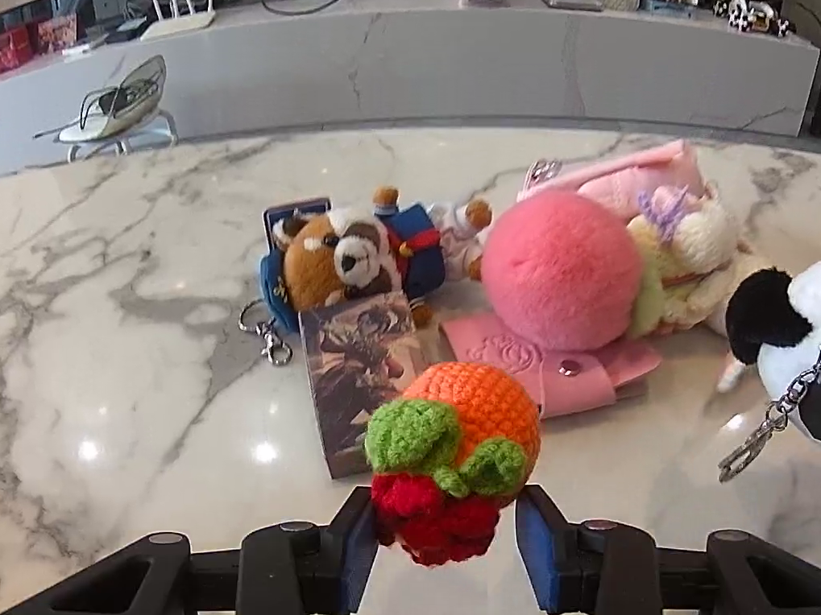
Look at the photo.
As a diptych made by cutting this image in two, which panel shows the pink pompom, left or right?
right
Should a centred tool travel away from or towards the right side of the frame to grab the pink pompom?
towards
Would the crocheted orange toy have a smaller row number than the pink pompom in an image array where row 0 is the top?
no
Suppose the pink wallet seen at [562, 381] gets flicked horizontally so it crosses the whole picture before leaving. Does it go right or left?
left
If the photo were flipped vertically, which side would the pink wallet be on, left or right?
right
